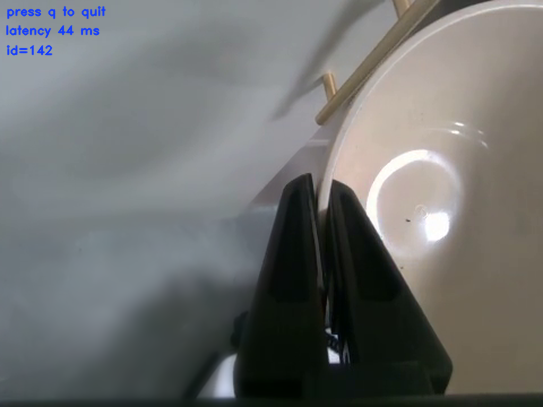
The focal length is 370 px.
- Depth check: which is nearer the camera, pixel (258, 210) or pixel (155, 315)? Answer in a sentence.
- Pixel (155, 315) is nearer.
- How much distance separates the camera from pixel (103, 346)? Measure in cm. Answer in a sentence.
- The camera is 70.4cm from pixel (103, 346).
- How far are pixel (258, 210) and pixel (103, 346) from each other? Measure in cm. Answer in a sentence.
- It's about 43.7cm.
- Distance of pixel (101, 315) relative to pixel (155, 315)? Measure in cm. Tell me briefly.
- Just about 10.0cm.
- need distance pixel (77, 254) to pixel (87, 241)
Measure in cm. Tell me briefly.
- ~3.1cm
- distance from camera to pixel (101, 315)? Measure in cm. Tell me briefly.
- Looks like 71.6cm.
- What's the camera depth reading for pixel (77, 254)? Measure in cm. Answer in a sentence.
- Pixel (77, 254) sits about 72.9cm away.
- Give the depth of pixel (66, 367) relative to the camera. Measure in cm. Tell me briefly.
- Close to 67.3cm.
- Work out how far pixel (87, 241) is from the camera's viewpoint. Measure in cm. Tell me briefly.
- Looks like 74.3cm.
